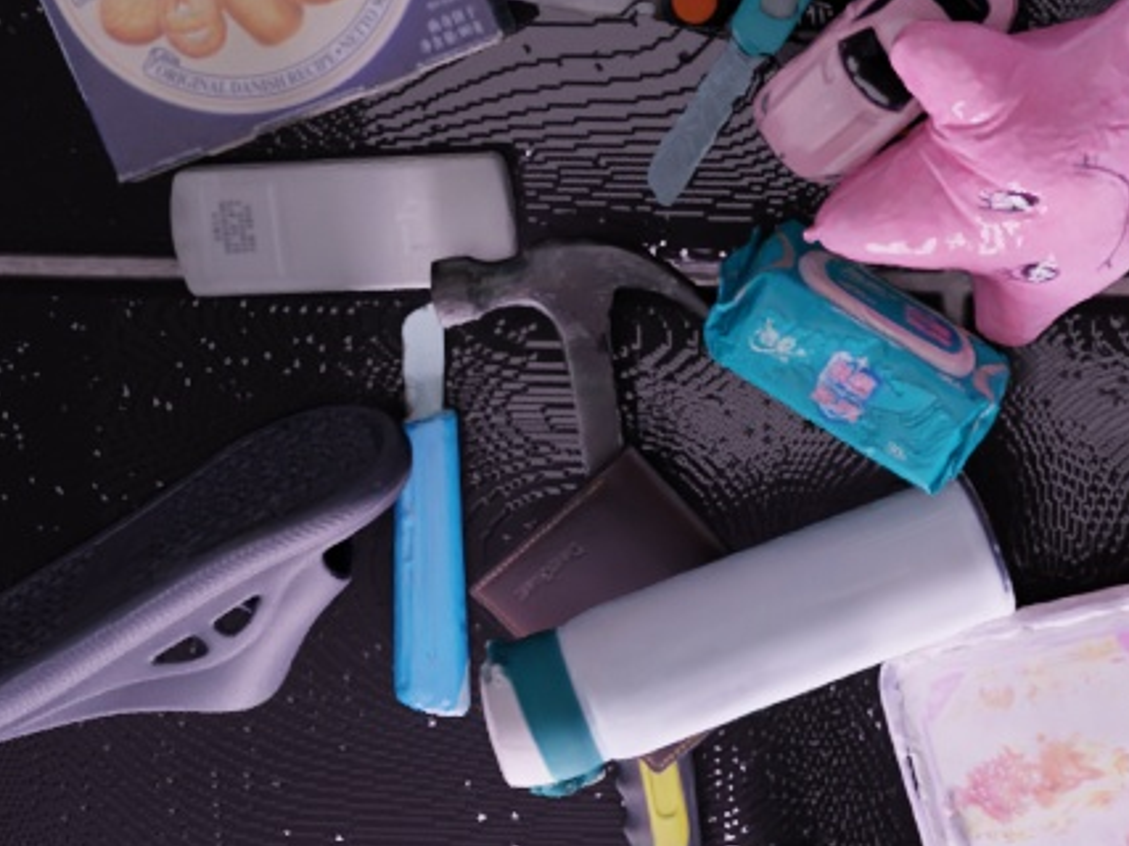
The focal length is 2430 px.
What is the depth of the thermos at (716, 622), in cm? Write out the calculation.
Edges: (488, 736), (995, 541)
True size across the line of sight ≈ 22.9 cm
Size in the image = √((995 − 488)² + (736 − 541)²) = 543 px
Depth = focal length × true size / size in the image = 2430 × 22.9 / 543 = 102.5 cm
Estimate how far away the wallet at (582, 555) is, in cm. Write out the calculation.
Edges: (513, 638), (675, 490)
True size across the line of sight ≈ 9.6 cm
Size in the image = √((675 − 513)² + (638 − 490)²) = 219 px
Depth = focal length × true size / size in the image = 2430 × 9.6 / 219 = 106.5 cm
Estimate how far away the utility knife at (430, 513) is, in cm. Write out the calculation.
Edges: (433, 308), (430, 715)
True size across the line of sight ≈ 18.4 cm
Size in the image = √((433 − 430)² + (715 − 308)²) = 407 px
Depth = focal length × true size / size in the image = 2430 × 18.4 / 407 = 109.9 cm
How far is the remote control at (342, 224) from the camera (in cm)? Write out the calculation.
Edges: (171, 235), (517, 218)
True size across the line of sight ≈ 15.2 cm
Size in the image = √((517 − 171)² + (235 − 218)²) = 346 px
Depth = focal length × true size / size in the image = 2430 × 15.2 / 346 = 106.8 cm
